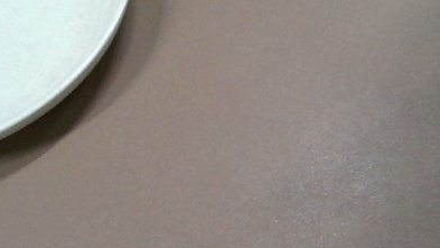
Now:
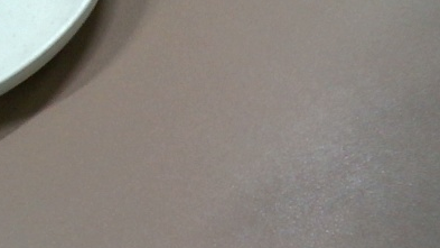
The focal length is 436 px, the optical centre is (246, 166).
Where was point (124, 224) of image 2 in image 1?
[150, 235]
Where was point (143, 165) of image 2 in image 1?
[165, 180]
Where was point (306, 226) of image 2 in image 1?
[315, 230]
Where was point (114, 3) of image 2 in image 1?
[131, 31]
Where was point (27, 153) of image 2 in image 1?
[58, 172]
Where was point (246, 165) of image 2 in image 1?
[259, 176]
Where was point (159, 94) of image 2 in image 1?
[176, 114]
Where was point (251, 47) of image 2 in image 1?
[258, 67]
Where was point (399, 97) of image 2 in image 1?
[396, 108]
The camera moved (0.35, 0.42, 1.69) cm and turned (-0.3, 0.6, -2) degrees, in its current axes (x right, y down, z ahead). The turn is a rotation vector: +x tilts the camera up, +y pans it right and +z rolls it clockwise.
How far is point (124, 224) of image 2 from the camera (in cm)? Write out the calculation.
In image 1: (150, 235)
Lens distortion: small
With the camera's turn undone = (150, 235) rotated by (0.3, -0.6, 2) degrees = (143, 229)
Shift in x = 143 - 124 = 19 px
Pixels from centre = 143 - 246 = -103 px
Depth = (focal length × move right - pixels from centre × move ahead) / shift = (436 × 0.35 - (-103) × 1.69) / 19 = (152.6 - (-174.07)) / 19 = 326.67 / 19 = 17.2 cm
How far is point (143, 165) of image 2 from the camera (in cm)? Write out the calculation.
In image 1: (165, 180)
Lens distortion: small
With the camera's turn undone = (165, 180) rotated by (0.3, -0.6, 2) degrees = (160, 175)
Shift in x = 160 - 143 = 17 px
Pixels from centre = 160 - 246 = -86 px
Depth = (focal length × move right - pixels from centre × move ahead) / shift = (436 × 0.35 - (-86) × 1.69) / 17 = (152.6 - (-145.34)) / 17 = 297.94 / 17 = 17.5 cm
